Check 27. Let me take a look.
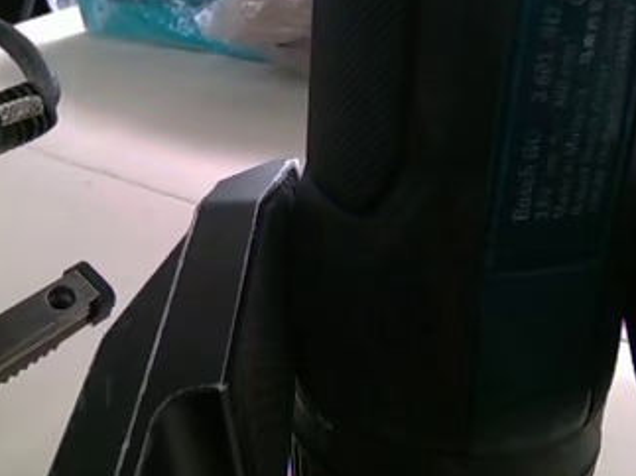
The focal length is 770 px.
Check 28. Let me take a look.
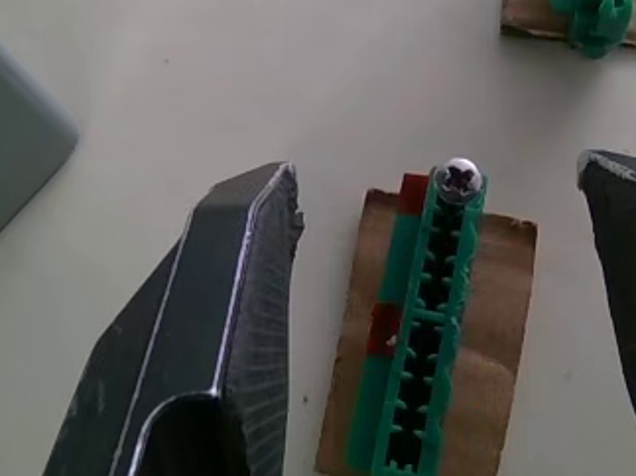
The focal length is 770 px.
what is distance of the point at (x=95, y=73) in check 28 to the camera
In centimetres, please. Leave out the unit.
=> 13.9
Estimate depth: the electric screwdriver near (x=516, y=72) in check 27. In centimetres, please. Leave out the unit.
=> 6.0
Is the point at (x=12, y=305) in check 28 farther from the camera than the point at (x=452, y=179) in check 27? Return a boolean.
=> true
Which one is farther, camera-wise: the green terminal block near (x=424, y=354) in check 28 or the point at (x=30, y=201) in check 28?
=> point at (x=30, y=201) in check 28
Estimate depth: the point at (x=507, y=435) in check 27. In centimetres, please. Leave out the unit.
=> 7.9
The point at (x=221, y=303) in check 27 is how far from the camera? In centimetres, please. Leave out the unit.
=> 6.7
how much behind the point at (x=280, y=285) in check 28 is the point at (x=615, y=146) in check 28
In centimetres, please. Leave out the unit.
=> 3.2
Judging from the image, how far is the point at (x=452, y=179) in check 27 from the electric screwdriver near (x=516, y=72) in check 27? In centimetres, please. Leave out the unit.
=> 1.1
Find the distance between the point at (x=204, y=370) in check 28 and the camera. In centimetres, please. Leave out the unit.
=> 6.5
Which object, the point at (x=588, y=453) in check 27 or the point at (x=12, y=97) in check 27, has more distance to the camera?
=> point at (x=12, y=97) in check 27
